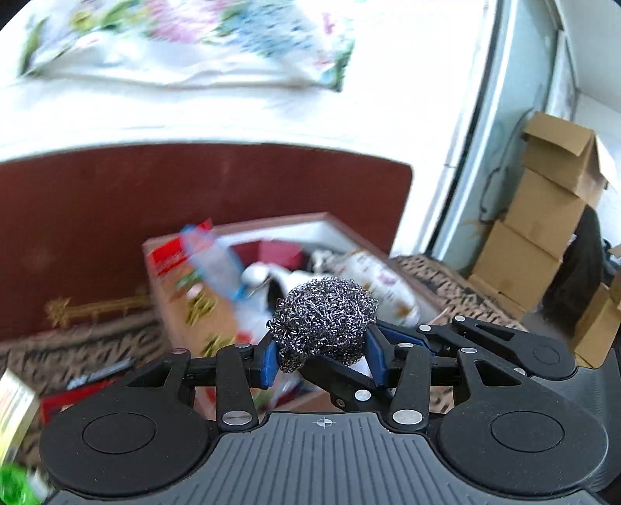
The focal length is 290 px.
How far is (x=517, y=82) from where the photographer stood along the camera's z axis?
0.77 meters

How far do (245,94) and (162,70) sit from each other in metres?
0.13

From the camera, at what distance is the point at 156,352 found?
322 millimetres

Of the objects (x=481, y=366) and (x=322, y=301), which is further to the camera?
(x=322, y=301)

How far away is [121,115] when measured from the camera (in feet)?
0.85

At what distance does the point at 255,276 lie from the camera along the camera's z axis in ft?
1.03

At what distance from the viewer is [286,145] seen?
0.40 meters

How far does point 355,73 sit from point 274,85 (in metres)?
0.16

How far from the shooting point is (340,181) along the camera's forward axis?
0.49 m

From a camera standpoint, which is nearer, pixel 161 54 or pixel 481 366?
pixel 481 366

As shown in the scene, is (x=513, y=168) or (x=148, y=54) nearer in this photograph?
(x=148, y=54)

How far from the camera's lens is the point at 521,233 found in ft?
3.37

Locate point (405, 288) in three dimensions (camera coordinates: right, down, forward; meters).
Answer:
(0.096, 0.029, 0.324)

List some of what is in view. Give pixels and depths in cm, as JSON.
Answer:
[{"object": "blue label", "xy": [215, 260], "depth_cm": 31.0}, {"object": "open box", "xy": [330, 225], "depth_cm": 48.0}, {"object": "white printed packet", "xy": [382, 283], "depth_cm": 32.9}, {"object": "steel wool scourer", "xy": [324, 317], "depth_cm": 13.5}]

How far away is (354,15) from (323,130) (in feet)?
0.69

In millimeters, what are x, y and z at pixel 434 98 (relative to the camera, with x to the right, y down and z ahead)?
(269, -395, 578)

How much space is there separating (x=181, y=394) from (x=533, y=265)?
1.33m

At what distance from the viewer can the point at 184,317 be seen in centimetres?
27.6
